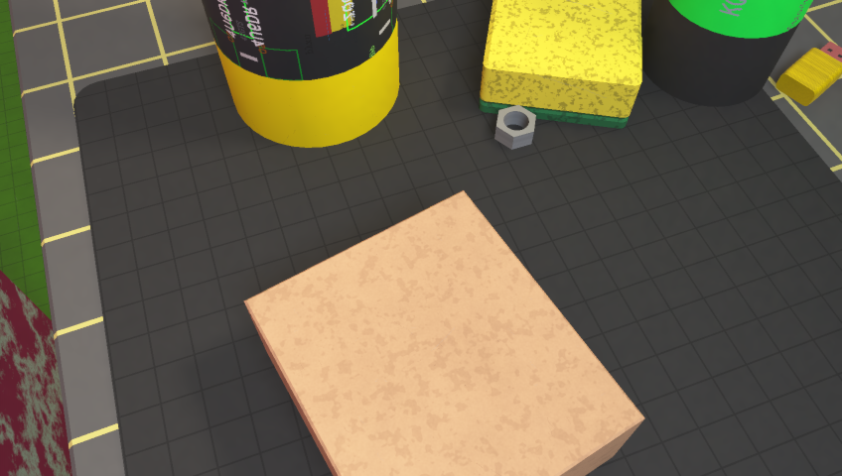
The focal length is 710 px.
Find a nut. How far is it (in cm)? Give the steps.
Pixel: (515, 118)
Edge pixels: (511, 149), (519, 105)
Apparent size = sqrt((519 - 511)^2 + (149 - 105)^2) = 45 px
Real size ≈ 2.0 cm
Depth = focal length * real size / apparent size = 710 * 2.0 / 45 = 31.6 cm
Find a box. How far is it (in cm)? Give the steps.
Pixel: (440, 358)
Edge pixels: (314, 441), (559, 311)
Apparent size = sqrt((559 - 314)^2 + (441 - 311)^2) = 277 px
Real size ≈ 8.2 cm
Depth = focal length * real size / apparent size = 710 * 8.2 / 277 = 21.0 cm
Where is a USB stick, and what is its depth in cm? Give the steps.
Pixel: (812, 73)
Edge pixels: (800, 58), (827, 88)
Apparent size = sqrt((827 - 800)^2 + (88 - 58)^2) = 40 px
Real size ≈ 1.8 cm
Depth = focal length * real size / apparent size = 710 * 1.8 / 40 = 31.9 cm
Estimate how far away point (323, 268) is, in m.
0.23
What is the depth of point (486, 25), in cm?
34.8
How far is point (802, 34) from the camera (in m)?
0.35
